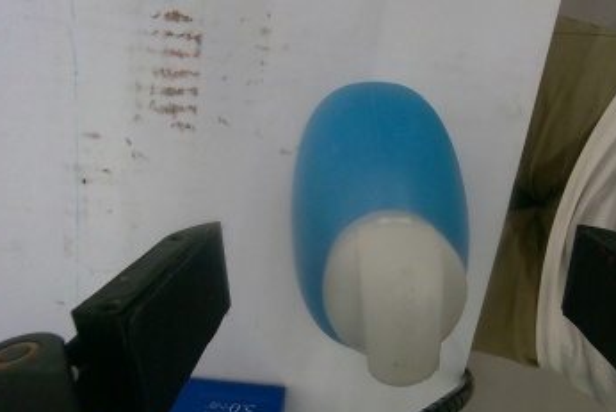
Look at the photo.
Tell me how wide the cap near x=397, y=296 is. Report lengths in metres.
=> roughly 0.03 m
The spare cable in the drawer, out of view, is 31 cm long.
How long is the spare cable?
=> 31 cm
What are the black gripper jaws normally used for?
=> Grasping and holding objects
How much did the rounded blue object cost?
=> I can't tell its price from the photo.
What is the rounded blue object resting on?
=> A white surface
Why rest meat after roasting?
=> Resting helps the meat keep its juices when it is sliced.
